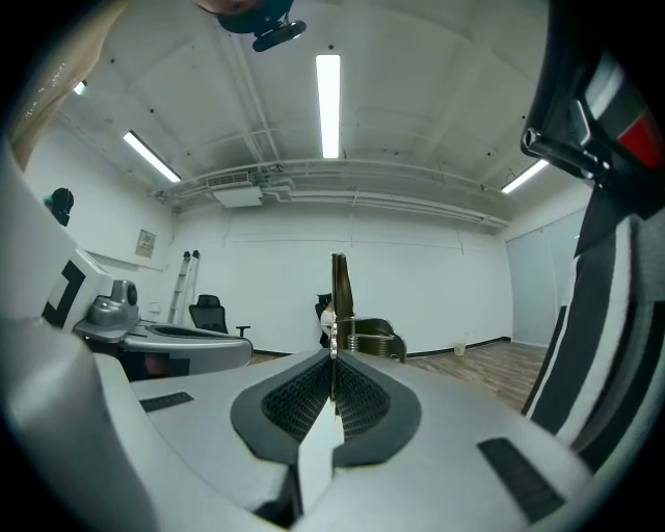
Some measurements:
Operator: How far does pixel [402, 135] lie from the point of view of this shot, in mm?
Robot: 2083
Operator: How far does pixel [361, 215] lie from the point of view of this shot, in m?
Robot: 2.907
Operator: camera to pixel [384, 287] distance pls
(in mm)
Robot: 2662
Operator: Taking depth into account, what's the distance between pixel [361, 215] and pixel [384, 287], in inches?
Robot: 55.8
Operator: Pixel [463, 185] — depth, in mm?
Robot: 2541
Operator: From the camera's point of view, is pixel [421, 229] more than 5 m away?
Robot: no
